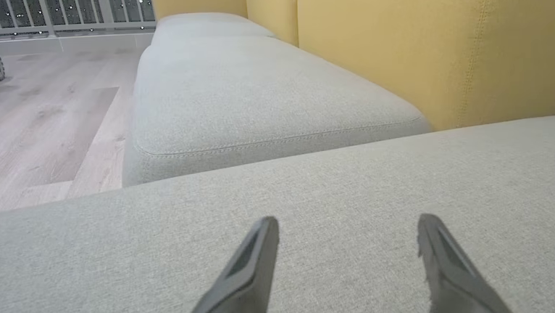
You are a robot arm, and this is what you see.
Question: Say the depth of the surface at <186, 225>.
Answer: Approximately 30.7 cm

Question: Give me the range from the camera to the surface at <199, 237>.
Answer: Approximately 28.6 cm

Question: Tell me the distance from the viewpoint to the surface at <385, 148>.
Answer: Approximately 44.3 cm

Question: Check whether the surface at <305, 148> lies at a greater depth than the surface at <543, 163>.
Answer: Yes

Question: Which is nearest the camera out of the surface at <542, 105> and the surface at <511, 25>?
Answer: The surface at <511, 25>

